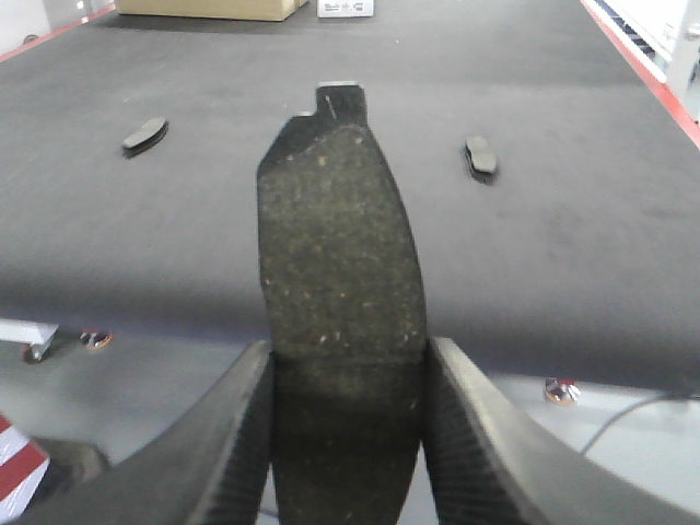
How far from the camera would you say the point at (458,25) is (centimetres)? Approx. 128.6 centimetres
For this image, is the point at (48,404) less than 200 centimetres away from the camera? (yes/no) Yes
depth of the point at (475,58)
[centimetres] Approx. 107.2 centimetres
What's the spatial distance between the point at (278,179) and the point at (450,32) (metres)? Approx. 1.248 metres
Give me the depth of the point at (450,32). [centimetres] Approx. 124.1 centimetres
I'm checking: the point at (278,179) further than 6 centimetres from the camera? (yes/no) Yes
